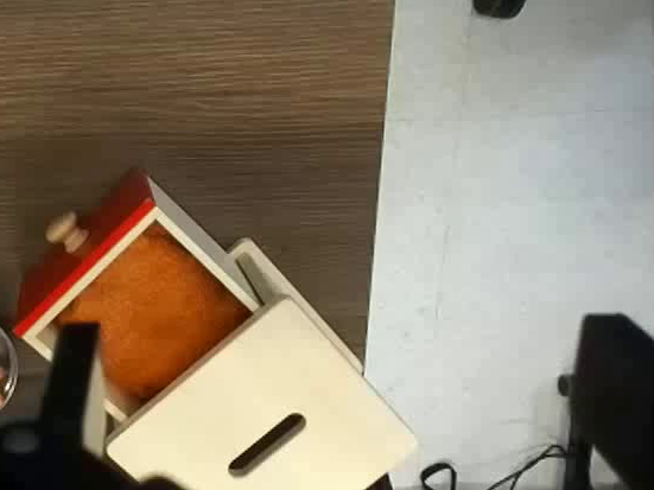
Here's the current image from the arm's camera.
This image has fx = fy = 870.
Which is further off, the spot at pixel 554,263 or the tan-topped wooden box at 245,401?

The spot at pixel 554,263 is deeper.

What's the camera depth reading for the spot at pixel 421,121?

Roughly 1339 millimeters from the viewpoint.

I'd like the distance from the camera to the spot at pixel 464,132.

The spot at pixel 464,132 sits about 1366 millimeters away.

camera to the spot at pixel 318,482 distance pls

Close to 560 millimeters.

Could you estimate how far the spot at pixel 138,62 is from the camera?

About 543 millimeters.

